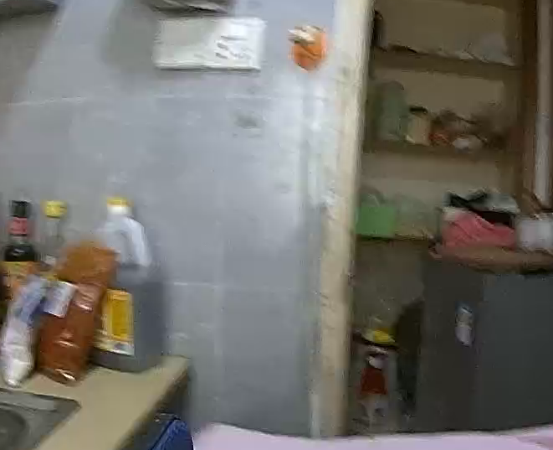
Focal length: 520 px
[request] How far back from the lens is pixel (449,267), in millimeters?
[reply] 1378 millimeters from the camera.
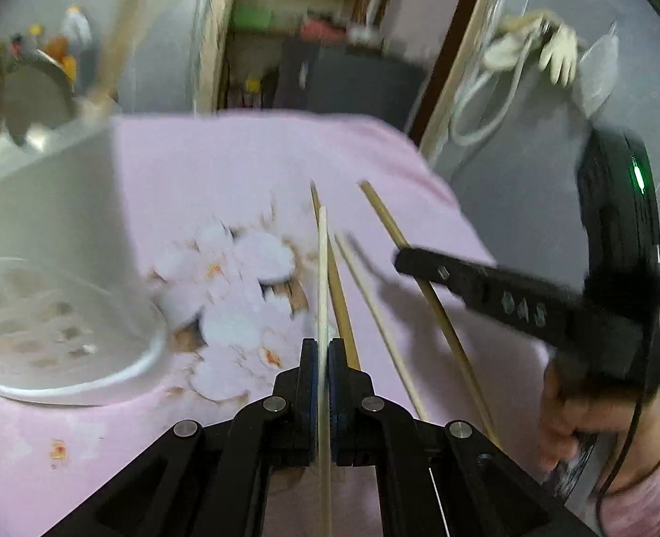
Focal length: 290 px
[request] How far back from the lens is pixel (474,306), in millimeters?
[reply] 105 millimeters from the camera.
